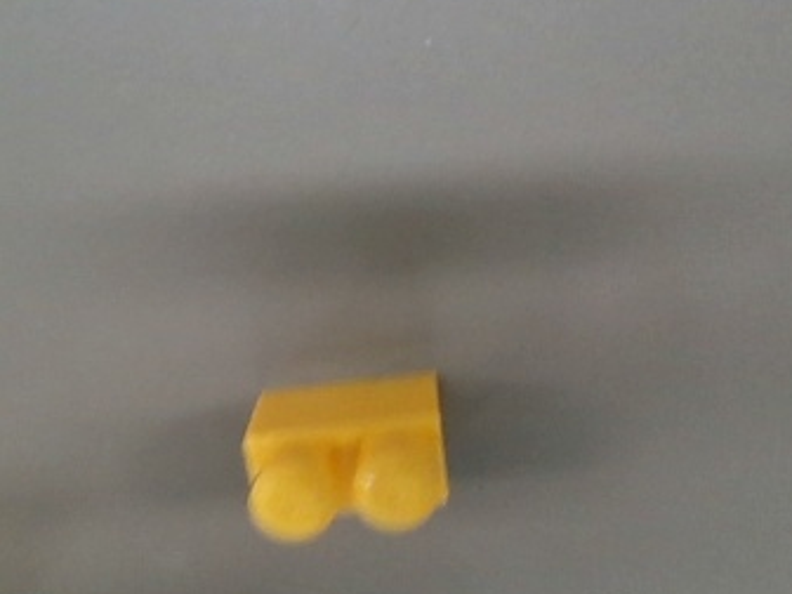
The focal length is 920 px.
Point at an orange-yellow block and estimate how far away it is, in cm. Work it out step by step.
Pixel: (331, 449)
Edge pixels: (249, 469), (444, 449)
Apparent size = √((444 - 249)² + (469 - 449)²) = 196 px
Physical size ≈ 6.2 cm
Depth = focal length × physical size / apparent size = 920 × 6.2 / 196 = 29.1 cm
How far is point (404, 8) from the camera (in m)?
0.285
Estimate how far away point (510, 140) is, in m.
0.296
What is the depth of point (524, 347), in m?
0.316
